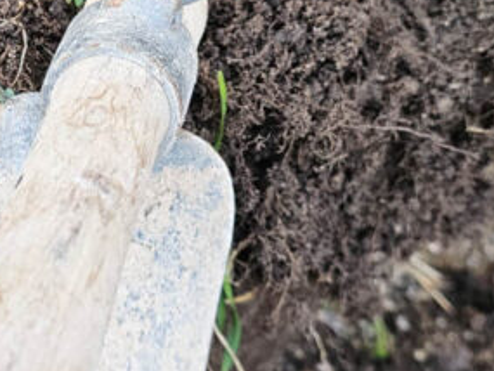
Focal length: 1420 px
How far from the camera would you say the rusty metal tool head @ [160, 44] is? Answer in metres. Looks like 0.43 metres.
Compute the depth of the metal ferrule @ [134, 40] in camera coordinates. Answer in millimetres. Close to 432 millimetres.
